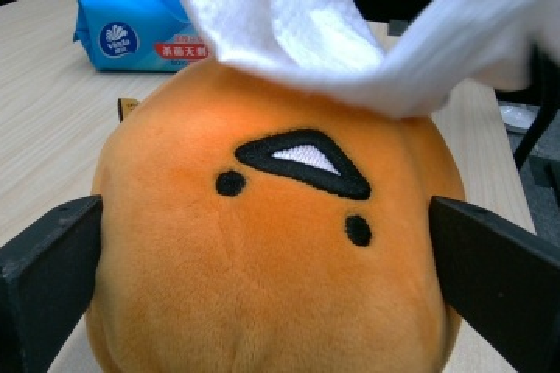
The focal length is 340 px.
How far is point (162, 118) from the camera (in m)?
0.082
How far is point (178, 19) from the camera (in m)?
0.272
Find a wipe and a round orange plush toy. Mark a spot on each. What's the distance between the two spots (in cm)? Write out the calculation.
Wipe: pixel (259, 39), depth ≈ 7.9 cm
Round orange plush toy: pixel (266, 185), depth ≈ 7.2 cm
Difference in the image plane ≈ 3.4 cm
Depth difference = 7.9 - 7.2 = 0.7 cm
Distance = √(difference in the image plane² + depth difference²) = √(3.4² + 0.7²) = 3.5 cm
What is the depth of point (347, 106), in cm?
8.1
